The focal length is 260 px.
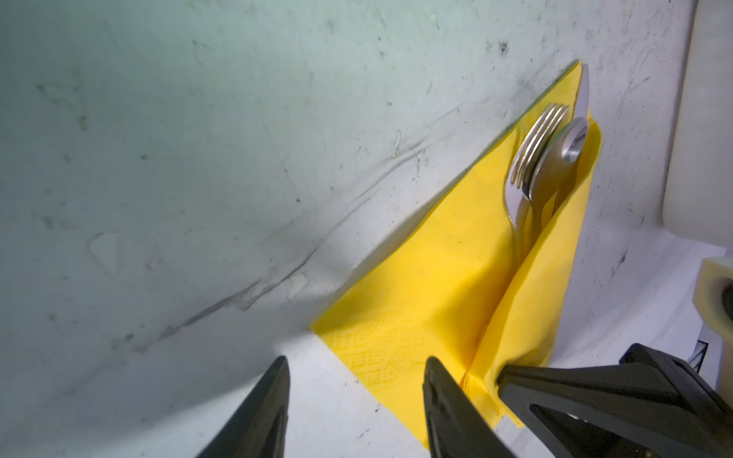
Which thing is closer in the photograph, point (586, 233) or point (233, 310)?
point (233, 310)

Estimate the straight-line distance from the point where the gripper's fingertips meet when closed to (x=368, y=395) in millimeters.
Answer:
42

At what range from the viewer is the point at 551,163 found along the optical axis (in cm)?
13.8

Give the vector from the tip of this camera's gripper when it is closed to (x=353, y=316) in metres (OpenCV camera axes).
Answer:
(-0.002, -0.014, 0.018)

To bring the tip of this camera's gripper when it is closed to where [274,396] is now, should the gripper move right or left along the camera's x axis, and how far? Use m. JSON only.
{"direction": "left", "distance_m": 0.025}

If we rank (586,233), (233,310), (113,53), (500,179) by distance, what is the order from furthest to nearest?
(586,233)
(500,179)
(233,310)
(113,53)

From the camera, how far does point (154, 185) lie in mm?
73

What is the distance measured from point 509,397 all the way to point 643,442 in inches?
2.14

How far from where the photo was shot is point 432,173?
0.117m

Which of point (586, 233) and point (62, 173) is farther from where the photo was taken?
point (586, 233)

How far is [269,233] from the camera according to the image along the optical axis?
9.0 cm

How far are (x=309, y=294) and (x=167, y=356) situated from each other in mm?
48

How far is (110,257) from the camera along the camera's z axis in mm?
72

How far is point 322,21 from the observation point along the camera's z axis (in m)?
0.084

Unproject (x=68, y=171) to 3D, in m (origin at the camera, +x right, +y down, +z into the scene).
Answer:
(-0.074, -0.013, 0.065)

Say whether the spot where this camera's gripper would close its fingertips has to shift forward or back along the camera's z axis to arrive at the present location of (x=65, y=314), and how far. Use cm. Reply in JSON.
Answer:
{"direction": "back", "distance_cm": 2.4}

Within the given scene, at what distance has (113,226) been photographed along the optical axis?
0.234ft

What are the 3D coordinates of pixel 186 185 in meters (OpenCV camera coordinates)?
(-0.052, -0.011, 0.077)

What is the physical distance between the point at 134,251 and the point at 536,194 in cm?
18.1

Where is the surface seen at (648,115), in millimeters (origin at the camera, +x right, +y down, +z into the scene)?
(226, -81, 201)

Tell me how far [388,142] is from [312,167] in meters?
0.033

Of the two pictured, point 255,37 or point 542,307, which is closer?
point 255,37

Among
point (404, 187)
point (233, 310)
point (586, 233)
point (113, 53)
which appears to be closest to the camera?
point (113, 53)

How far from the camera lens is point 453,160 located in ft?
0.395

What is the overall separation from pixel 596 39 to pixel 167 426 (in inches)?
10.74

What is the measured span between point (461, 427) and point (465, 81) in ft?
0.395

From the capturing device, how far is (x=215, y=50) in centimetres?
7.4
